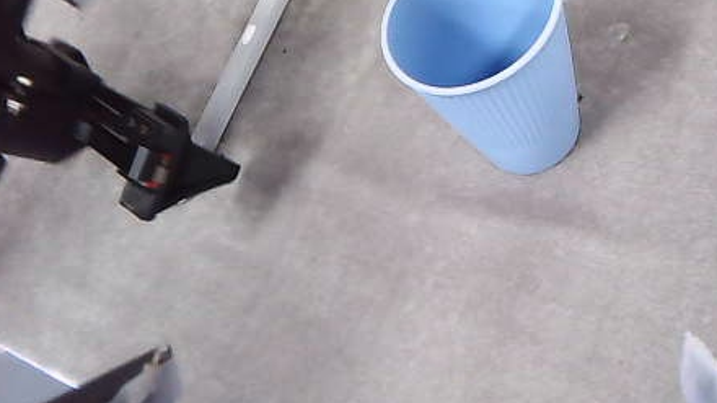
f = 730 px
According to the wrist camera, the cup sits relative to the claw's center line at 1.2 centimeters up.
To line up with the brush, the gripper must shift left.
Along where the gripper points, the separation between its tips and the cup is 29.1 centimeters.
